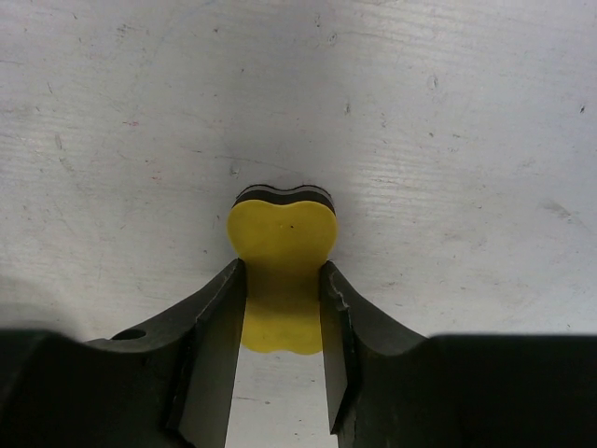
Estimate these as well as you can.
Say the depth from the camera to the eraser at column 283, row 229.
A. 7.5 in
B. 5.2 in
B
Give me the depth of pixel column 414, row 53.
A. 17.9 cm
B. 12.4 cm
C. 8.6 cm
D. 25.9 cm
B
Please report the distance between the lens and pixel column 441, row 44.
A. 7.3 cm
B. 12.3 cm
B
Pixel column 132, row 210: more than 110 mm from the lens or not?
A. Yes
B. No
A
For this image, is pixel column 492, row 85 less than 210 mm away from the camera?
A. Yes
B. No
A
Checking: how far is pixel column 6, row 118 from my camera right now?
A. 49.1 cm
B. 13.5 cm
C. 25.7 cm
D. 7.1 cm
B
